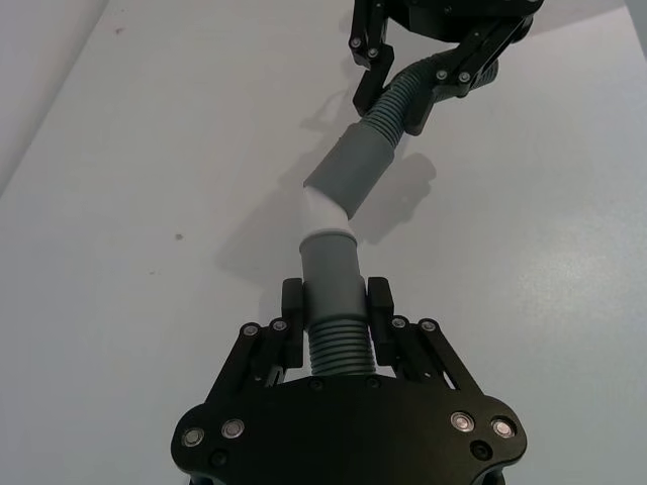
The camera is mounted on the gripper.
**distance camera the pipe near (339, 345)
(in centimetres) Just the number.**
13.8

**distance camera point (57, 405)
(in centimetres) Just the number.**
19.4

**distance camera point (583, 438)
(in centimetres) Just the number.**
18.4

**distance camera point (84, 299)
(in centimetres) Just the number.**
22.6

